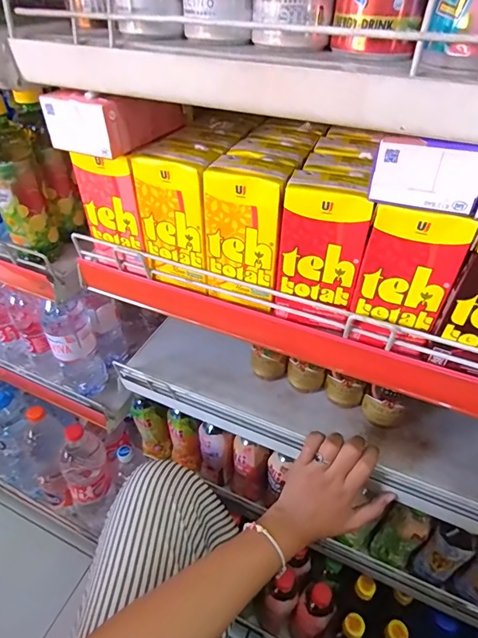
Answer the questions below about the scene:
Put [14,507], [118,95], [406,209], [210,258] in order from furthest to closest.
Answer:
[14,507] > [210,258] > [118,95] > [406,209]

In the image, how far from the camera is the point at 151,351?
60.7cm

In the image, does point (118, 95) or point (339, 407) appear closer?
point (118, 95)

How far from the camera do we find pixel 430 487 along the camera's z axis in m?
0.440

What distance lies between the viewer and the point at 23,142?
45.0 centimetres

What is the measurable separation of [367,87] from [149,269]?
0.255 m

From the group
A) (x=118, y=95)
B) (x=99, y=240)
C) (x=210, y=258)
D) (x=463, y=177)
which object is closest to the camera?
(x=463, y=177)

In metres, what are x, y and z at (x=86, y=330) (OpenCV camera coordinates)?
(-0.246, 0.018, 0.645)

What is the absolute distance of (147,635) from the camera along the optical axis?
1.154 ft

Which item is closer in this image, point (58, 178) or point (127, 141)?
point (127, 141)

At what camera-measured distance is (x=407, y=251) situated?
11.13 inches

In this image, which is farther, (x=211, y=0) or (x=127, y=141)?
(x=127, y=141)

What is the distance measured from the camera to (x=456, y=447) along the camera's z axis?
1.647 feet

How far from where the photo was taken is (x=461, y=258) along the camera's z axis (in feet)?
0.887

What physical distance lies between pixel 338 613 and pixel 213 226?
692mm

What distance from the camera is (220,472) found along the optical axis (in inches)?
26.56

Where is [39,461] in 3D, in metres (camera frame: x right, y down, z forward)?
(-0.461, 0.329, 0.924)

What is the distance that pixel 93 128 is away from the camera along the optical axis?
0.308 meters

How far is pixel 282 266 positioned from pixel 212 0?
0.613ft

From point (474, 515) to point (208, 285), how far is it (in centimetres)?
37.8

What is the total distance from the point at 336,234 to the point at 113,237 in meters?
0.222

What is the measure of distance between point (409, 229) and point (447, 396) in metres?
0.200

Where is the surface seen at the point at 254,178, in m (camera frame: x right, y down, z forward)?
(0.011, -0.105, 0.297)
